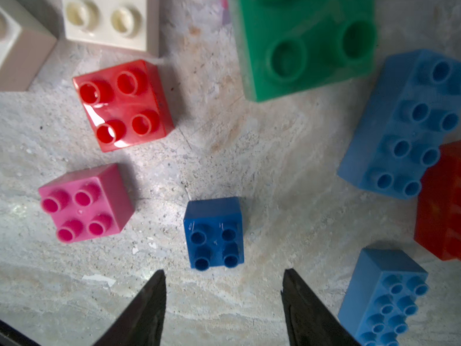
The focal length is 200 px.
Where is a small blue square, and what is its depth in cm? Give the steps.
Pixel: (213, 232)
Opposite edges: (185, 237), (242, 231)
Apparent size = √((242 − 185)² + (237 − 231)²) = 57 px
True size ≈ 3.0 cm
Depth = focal length × true size ÷ apparent size = 200 × 3.0 ÷ 57 = 10.5 cm
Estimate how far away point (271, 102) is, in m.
0.11
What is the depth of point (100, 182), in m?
0.10
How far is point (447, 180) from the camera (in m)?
0.11
